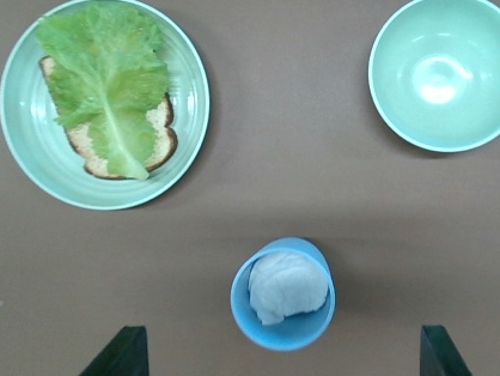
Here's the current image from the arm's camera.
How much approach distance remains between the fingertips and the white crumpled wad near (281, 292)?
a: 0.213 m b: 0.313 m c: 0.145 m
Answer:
a
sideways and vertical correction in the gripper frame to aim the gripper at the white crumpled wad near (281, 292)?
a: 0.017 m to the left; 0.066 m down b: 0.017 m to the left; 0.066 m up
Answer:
a
